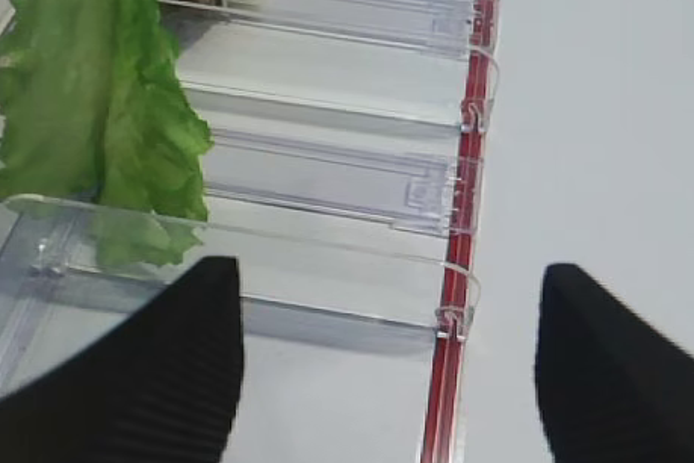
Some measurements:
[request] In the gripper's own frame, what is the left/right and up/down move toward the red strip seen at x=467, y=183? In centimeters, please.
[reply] Go 3.3 centimeters right and 7.2 centimeters down.
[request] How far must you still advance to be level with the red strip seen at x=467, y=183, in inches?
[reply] 7.9 inches in the pointing direction.
